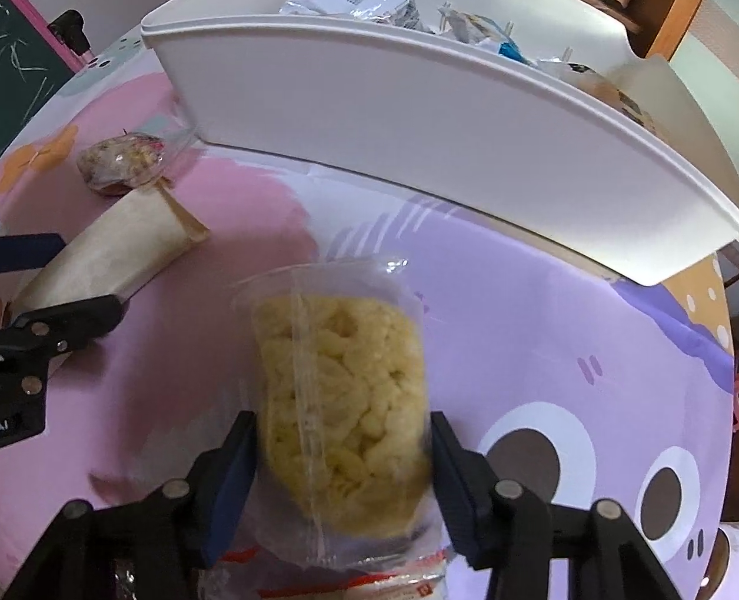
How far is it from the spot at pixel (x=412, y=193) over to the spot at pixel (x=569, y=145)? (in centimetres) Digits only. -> 8.4
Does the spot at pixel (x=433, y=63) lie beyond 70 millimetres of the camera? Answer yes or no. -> yes
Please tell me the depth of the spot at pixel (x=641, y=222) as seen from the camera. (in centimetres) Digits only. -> 12.8
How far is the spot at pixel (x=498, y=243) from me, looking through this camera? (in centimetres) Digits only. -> 16.9
